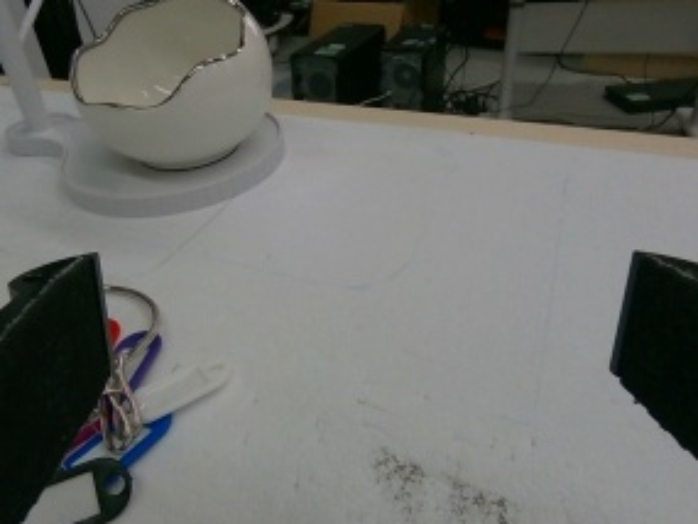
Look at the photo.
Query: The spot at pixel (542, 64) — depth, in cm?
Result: 239.9 cm.
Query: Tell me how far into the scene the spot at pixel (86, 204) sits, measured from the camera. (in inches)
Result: 13.6 in.
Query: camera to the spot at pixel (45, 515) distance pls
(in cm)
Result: 17.5 cm.
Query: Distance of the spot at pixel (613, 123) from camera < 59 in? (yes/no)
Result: No.
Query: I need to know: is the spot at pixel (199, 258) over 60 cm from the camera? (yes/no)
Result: No.
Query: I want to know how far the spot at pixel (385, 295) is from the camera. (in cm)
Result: 27.0 cm.
